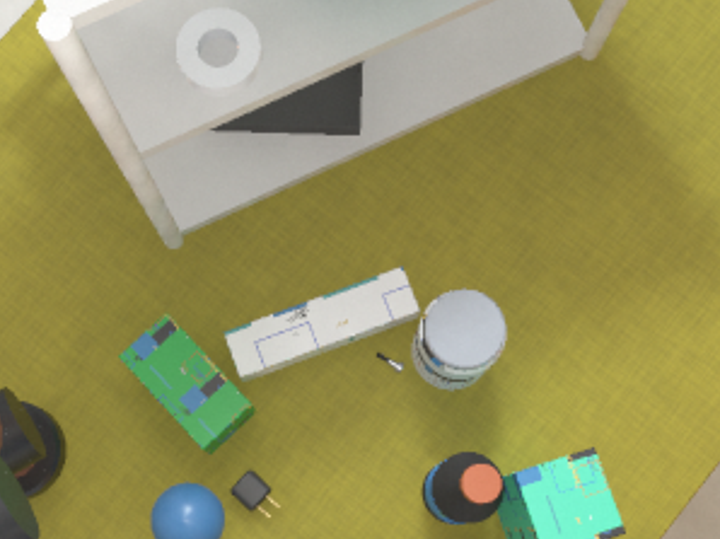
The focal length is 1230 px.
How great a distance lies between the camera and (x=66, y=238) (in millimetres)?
1215

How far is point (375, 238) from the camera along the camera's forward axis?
1221 millimetres

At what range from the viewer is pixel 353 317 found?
116.4 cm

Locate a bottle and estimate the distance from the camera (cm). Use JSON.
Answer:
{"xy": [465, 487], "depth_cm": 94.4}

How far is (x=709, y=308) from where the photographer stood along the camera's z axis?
1.213 metres

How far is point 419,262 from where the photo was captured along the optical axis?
1.217 meters

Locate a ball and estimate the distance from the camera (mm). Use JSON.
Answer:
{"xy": [187, 520], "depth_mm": 1092}

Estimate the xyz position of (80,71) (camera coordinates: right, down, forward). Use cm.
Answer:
(-17.1, -12.1, 74.6)

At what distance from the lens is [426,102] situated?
1233 mm

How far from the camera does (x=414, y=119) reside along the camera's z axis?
1.229m

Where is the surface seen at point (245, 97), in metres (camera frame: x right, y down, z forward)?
(-0.090, -0.134, 0.960)

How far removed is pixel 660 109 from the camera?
1.254m

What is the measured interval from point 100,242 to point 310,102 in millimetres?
252
